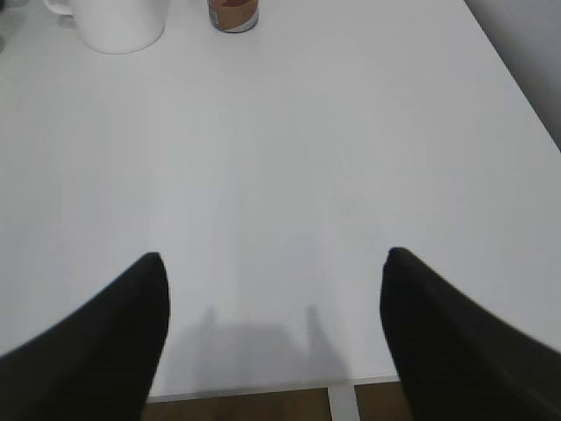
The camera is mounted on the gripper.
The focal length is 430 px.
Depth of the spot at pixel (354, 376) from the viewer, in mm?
~261mm
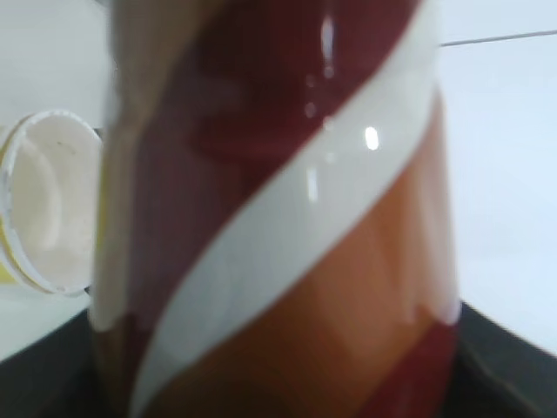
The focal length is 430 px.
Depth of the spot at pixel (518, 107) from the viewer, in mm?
~473mm
